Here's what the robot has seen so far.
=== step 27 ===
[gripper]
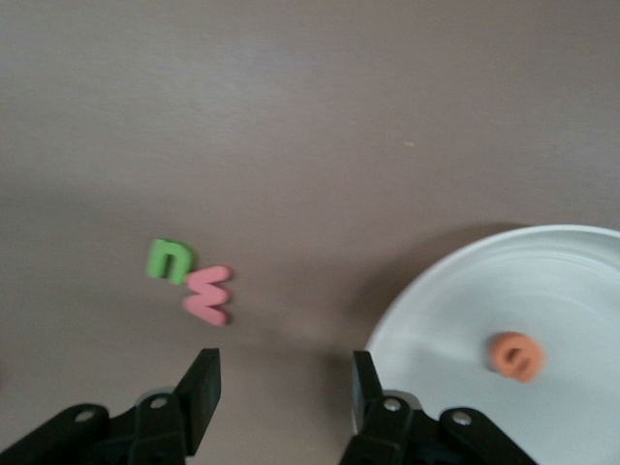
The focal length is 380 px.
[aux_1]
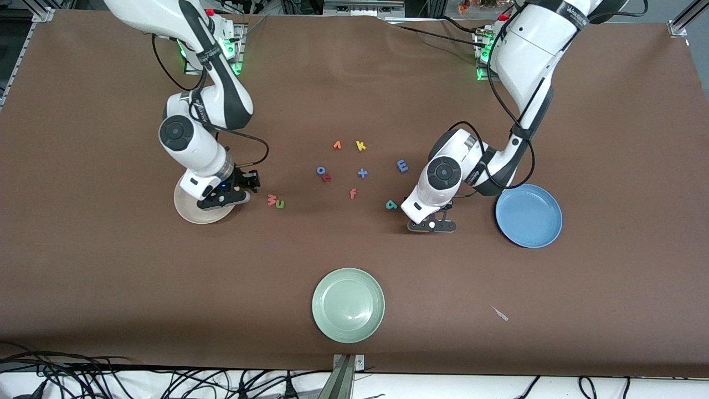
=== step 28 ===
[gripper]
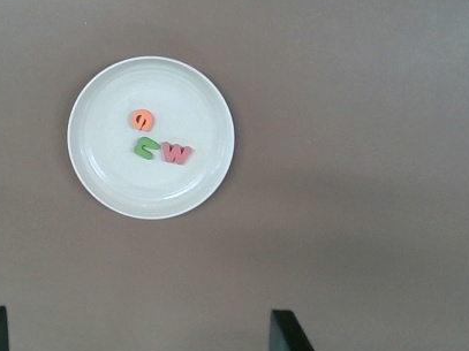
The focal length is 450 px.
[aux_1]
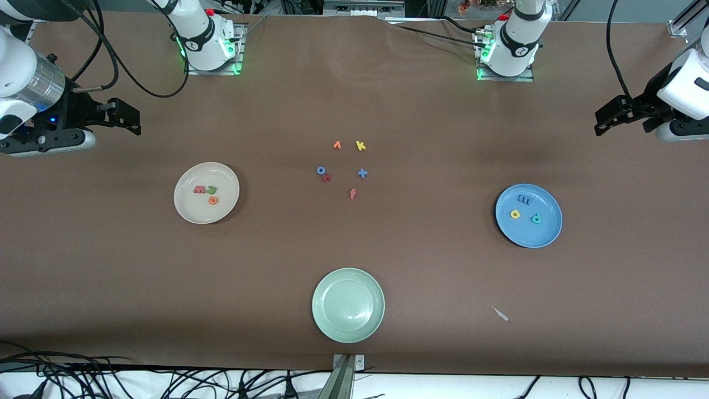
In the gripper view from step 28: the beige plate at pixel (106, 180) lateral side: left
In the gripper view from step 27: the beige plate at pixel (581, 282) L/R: right
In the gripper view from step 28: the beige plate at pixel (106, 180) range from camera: 0.561 meters
